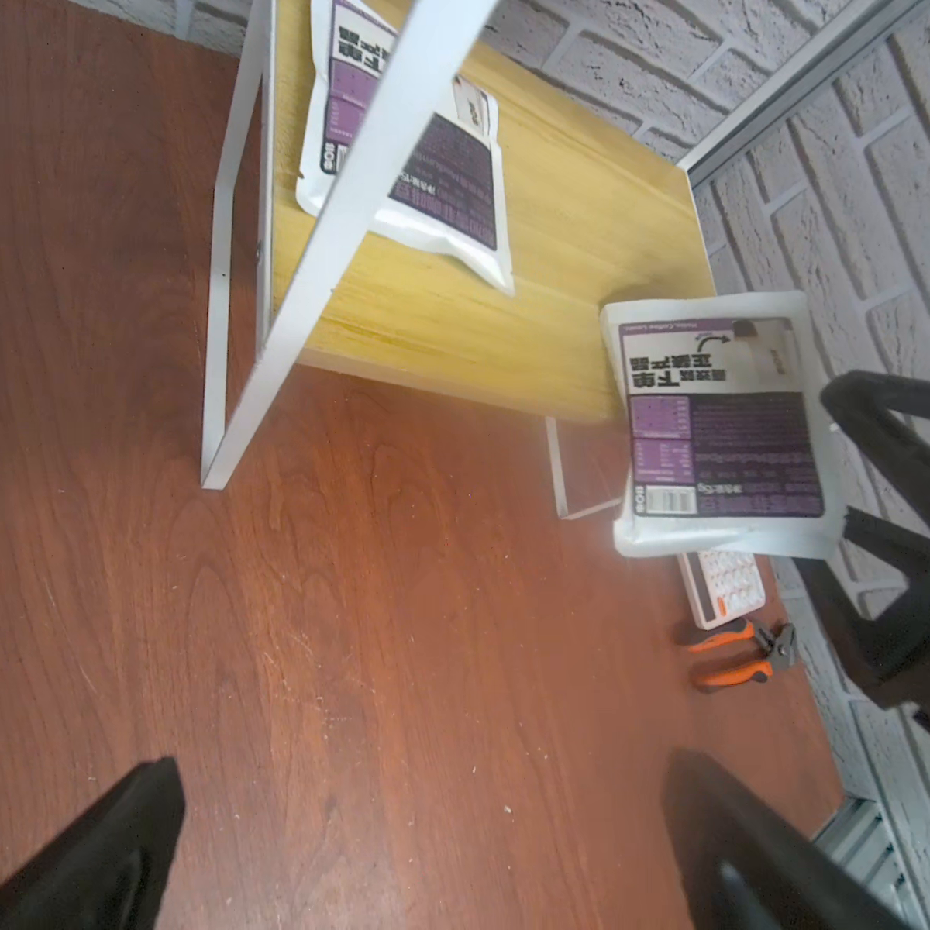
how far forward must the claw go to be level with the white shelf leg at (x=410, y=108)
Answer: 0.051 m.
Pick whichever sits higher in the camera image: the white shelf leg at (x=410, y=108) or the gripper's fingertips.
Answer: The white shelf leg at (x=410, y=108).
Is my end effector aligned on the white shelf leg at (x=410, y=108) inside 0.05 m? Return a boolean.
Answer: False
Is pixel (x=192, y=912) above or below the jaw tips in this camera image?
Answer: Below.
